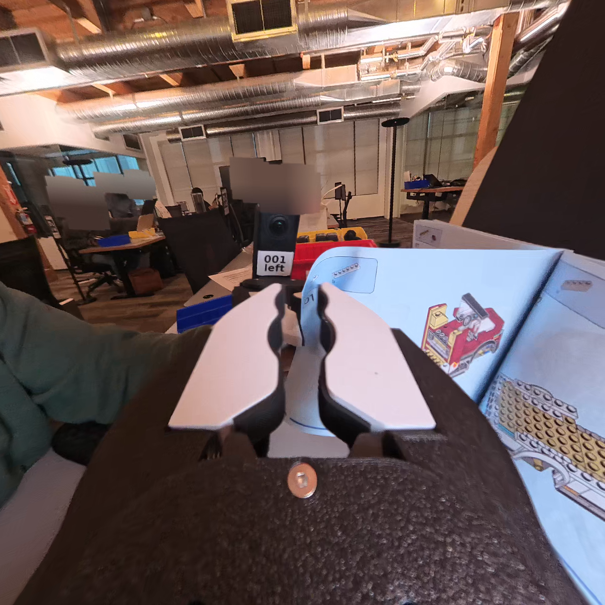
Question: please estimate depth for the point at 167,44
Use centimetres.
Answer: 273.7

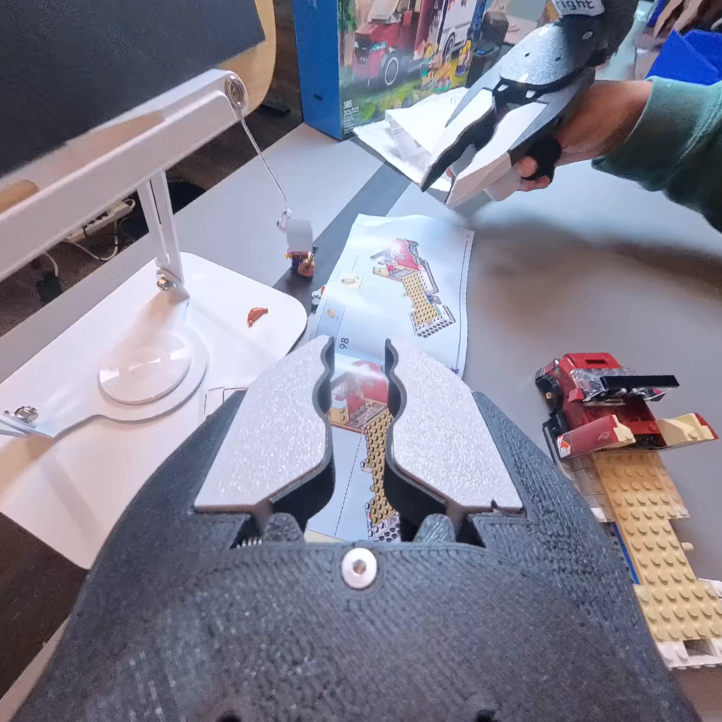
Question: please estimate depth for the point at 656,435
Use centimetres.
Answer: 19.4

